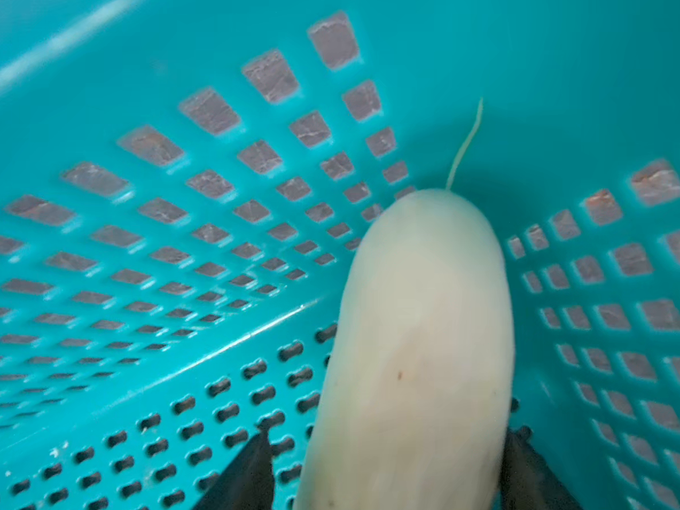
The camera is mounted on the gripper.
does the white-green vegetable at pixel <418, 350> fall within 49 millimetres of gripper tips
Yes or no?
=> yes
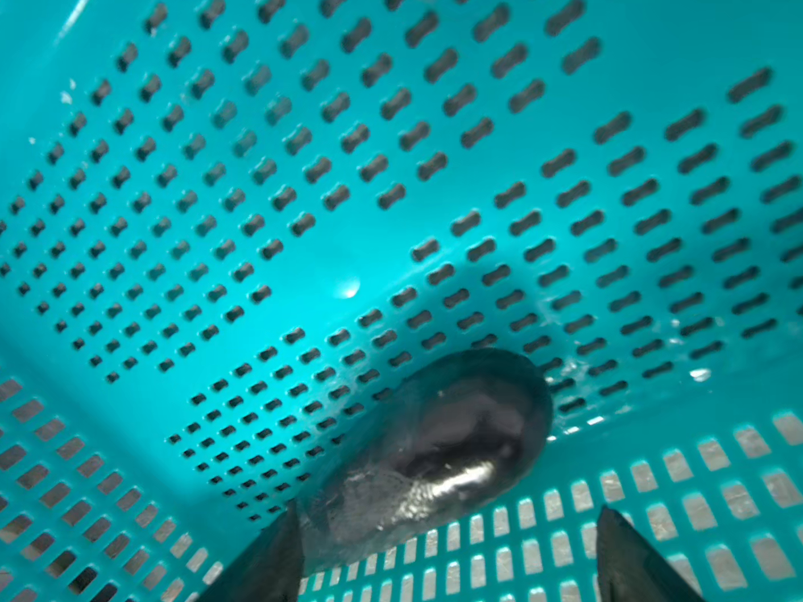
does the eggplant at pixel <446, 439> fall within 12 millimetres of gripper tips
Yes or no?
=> no
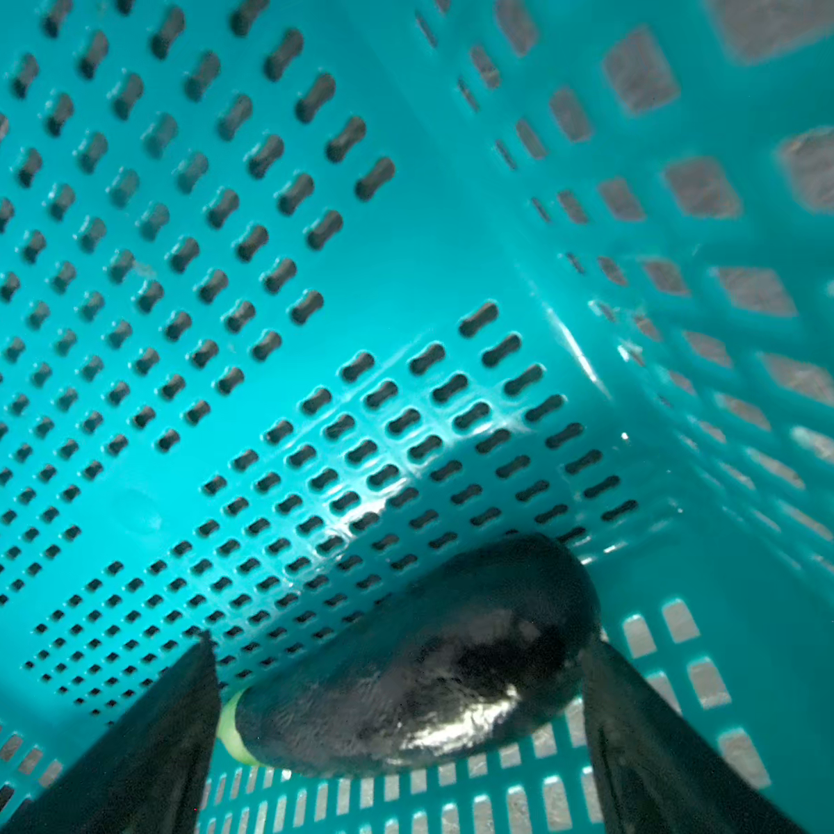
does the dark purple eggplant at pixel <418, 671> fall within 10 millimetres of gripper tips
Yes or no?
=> no
